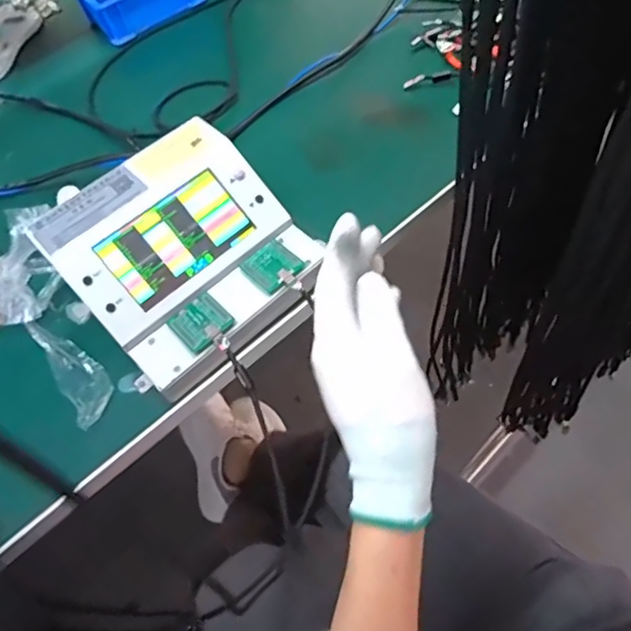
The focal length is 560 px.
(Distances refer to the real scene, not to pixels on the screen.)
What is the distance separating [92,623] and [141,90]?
52.8 cm

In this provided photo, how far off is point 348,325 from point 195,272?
0.181m

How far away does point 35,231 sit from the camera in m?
0.436

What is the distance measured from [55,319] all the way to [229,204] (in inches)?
7.03

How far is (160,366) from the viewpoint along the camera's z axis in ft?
1.387

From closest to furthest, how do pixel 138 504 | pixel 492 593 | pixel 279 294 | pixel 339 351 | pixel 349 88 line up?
pixel 339 351 → pixel 279 294 → pixel 492 593 → pixel 349 88 → pixel 138 504

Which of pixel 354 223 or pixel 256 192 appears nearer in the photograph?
pixel 354 223

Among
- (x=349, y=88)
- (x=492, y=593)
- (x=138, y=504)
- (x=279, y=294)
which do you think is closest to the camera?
(x=279, y=294)

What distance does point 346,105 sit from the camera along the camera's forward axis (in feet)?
1.939

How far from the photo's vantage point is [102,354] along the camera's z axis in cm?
46.5

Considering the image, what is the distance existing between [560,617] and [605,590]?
0.049 metres

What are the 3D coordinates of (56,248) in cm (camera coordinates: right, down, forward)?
(-19.1, -5.0, 42.1)

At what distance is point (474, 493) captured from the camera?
1.981ft

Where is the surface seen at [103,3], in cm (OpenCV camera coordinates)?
(-25.4, -37.4, 66.9)

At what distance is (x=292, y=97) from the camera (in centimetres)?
60.6

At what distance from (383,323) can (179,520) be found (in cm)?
83.6

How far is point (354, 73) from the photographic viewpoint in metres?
0.617

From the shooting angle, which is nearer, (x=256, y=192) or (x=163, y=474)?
(x=256, y=192)

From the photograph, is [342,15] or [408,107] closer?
[408,107]

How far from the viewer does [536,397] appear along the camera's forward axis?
24.29 inches

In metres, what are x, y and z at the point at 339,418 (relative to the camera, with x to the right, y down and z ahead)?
(0.013, 0.057, 0.311)

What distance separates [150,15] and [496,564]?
0.747m

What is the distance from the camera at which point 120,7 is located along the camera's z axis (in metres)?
0.678
